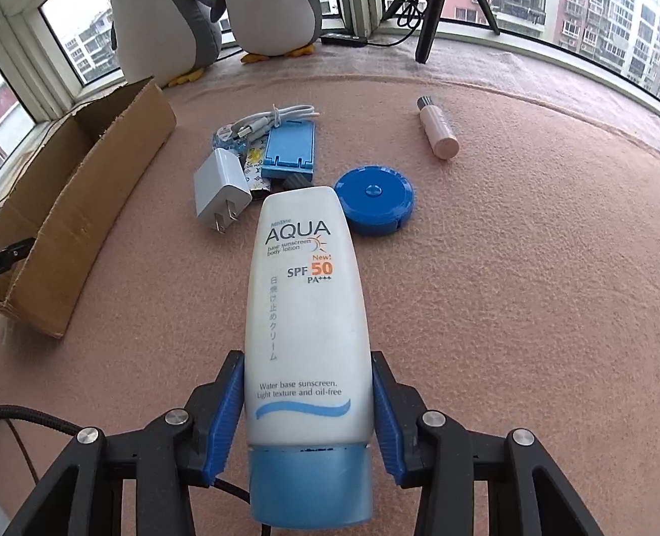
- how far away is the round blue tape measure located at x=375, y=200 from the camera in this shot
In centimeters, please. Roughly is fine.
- 18 cm.
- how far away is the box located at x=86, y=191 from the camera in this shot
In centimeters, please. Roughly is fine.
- 18 cm.
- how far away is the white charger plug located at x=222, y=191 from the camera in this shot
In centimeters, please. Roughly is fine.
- 18 cm.
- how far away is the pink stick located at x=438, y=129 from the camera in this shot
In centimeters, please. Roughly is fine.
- 20 cm.
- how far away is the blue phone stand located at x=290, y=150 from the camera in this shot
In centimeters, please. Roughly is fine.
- 22 cm.
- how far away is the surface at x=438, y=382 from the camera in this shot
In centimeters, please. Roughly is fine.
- 14 cm.
